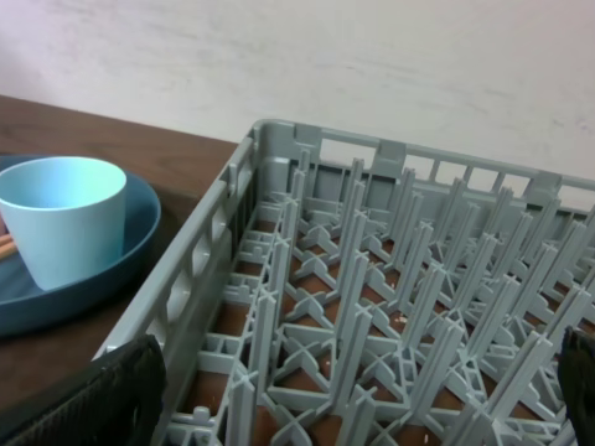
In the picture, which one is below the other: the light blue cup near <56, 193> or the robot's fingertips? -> The robot's fingertips.
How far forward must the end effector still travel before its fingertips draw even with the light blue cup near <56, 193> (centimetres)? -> Around 20.0 cm.
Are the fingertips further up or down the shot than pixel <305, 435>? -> Up.
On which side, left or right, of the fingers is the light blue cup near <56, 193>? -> Left.
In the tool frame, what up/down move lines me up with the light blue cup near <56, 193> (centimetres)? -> Down by 3.2 cm.
